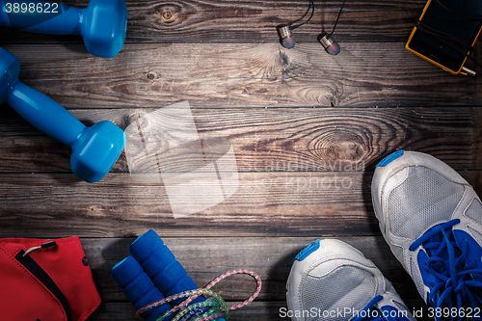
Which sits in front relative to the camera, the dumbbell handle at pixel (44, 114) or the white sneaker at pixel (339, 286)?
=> The dumbbell handle.
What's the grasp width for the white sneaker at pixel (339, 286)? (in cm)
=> Approximately 9.0 cm.
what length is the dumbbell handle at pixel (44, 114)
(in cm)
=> Approximately 8.4 cm.
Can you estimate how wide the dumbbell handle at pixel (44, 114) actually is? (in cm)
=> Approximately 3.2 cm.
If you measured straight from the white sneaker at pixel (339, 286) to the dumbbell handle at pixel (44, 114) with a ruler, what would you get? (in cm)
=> Approximately 37.5 cm.
